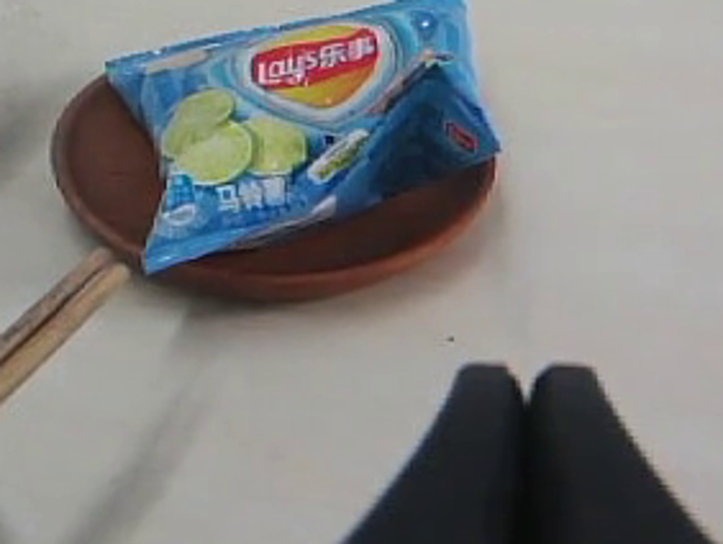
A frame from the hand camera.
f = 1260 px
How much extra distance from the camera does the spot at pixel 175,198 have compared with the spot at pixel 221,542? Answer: 5.1 centimeters
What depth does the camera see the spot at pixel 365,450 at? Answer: 35.8 centimeters
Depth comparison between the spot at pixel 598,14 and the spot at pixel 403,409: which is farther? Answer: the spot at pixel 598,14
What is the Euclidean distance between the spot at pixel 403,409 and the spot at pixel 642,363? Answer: 7.8 centimeters
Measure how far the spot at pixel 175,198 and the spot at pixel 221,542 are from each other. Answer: 10.5 centimeters
